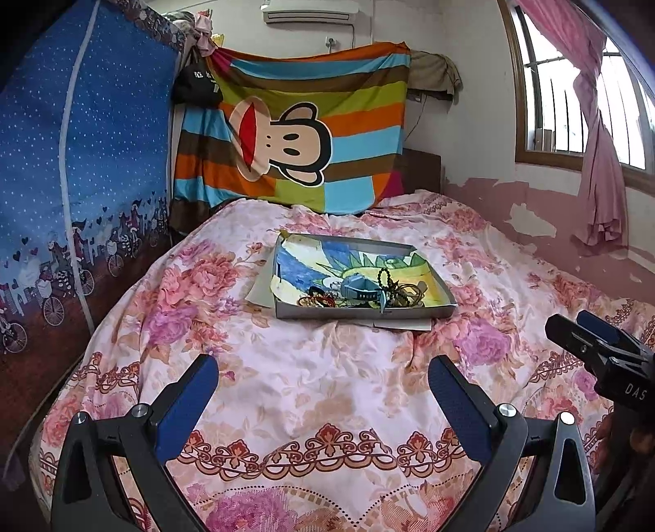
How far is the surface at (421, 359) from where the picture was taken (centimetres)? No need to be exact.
36
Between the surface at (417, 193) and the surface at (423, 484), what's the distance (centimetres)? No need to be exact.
170
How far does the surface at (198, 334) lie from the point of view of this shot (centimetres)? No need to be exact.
32
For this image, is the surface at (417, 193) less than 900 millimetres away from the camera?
No.
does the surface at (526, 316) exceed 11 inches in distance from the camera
Yes.
